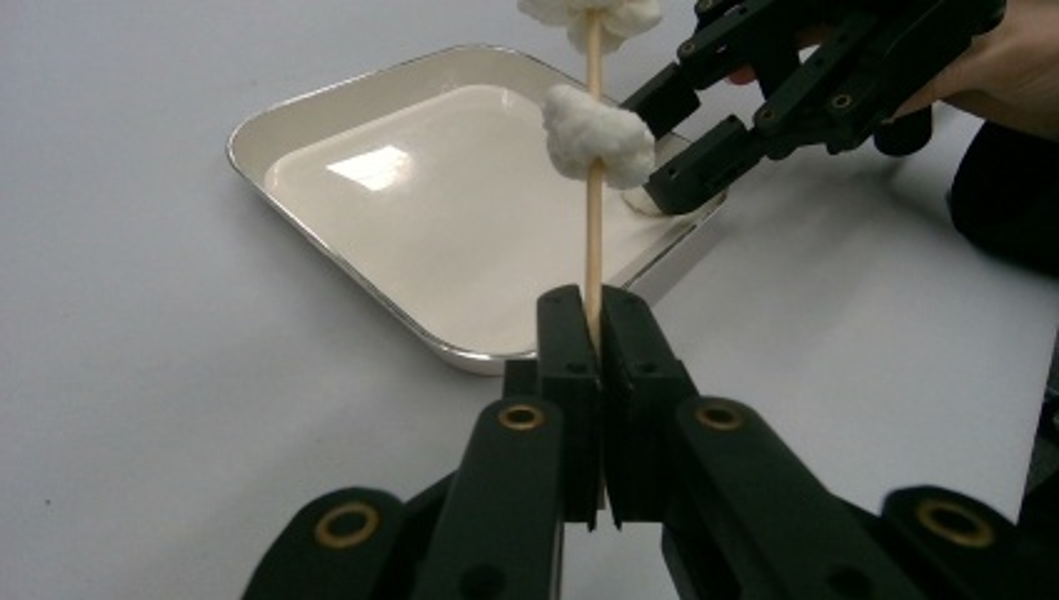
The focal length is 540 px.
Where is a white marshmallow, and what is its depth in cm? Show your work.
Pixel: (593, 131)
Edge pixels: (546, 126), (653, 152)
Apparent span = sqrt((653 - 546)**2 + (152 - 126)**2) = 110 px
True span ~ 2.2 cm
Distance = focal length * true span / apparent span = 540 * 2.2 / 110 = 10.8 cm
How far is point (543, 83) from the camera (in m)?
0.263
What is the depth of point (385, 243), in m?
0.192
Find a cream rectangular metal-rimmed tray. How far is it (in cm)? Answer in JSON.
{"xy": [398, 163], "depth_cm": 22.3}
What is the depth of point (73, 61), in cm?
24.4
